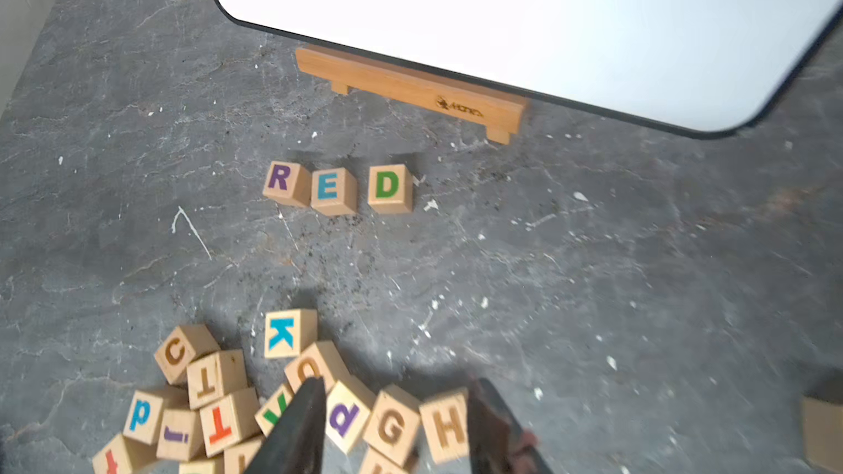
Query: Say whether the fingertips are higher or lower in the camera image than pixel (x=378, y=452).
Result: Higher.
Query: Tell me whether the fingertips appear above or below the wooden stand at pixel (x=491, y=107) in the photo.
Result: Below.
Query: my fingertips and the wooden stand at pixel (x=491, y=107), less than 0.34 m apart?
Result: Yes.
